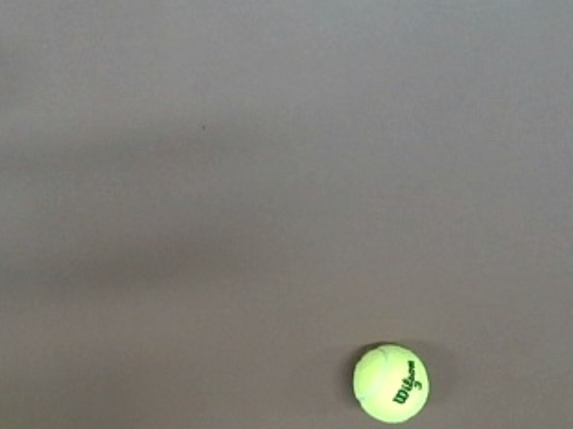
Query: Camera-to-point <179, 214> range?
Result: ~65.2 centimetres
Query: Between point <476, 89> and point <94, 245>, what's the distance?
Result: ~37.2 centimetres
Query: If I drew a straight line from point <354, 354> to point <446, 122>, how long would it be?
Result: ~23.7 centimetres
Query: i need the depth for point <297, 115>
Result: ~62.8 centimetres
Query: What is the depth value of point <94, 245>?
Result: ~66.0 centimetres
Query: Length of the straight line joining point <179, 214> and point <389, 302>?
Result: ~21.4 centimetres
